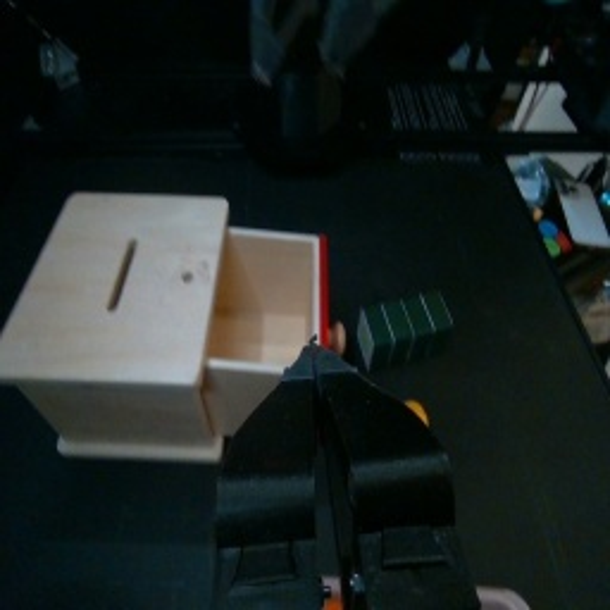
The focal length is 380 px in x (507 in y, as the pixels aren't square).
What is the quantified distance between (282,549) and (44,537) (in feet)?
1.12

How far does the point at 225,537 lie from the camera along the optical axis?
0.229ft

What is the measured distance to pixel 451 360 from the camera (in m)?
0.41

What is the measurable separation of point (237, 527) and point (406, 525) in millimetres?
32

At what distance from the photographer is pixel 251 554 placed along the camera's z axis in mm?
70

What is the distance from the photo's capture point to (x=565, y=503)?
1.103 feet

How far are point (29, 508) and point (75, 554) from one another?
0.185 ft

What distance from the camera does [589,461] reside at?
0.36 metres

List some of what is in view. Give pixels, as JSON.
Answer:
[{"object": "box", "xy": [144, 310]}, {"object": "green block", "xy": [406, 322]}]

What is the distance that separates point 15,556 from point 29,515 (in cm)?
2.4

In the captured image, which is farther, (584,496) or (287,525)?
(584,496)

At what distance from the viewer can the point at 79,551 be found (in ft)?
1.00

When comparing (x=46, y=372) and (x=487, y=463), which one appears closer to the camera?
(x=46, y=372)

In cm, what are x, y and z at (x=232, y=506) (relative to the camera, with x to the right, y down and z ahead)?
(-1.4, 2.8, 7.0)

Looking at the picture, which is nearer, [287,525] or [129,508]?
[287,525]

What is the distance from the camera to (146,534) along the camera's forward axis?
0.31 meters

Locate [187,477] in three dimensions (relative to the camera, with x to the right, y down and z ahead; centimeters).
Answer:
(-10.8, 11.6, 33.7)

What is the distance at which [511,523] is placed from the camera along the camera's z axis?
0.33 metres
